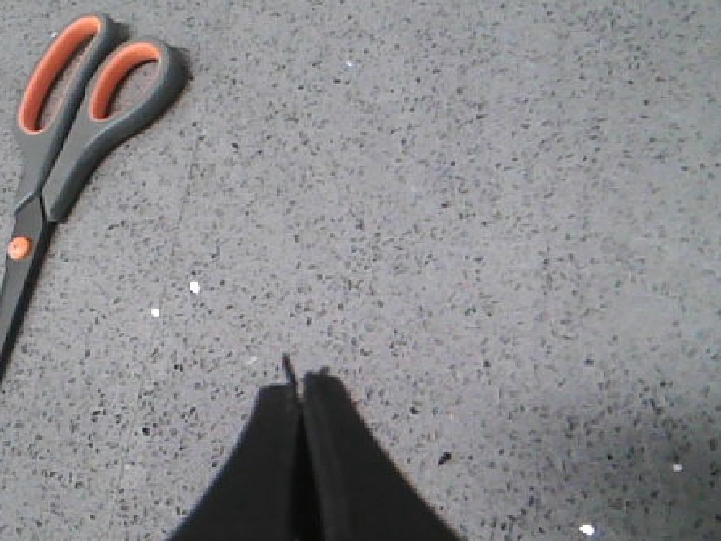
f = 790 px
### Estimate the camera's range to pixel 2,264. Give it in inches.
12.9in.

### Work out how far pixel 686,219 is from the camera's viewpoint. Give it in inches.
10.1in.

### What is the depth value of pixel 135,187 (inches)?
12.8in.

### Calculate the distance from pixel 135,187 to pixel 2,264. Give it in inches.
2.6in.

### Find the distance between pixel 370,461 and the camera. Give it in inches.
3.6in.

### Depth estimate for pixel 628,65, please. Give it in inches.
11.3in.

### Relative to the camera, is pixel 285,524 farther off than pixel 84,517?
No.

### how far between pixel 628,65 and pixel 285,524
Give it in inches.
9.9in.

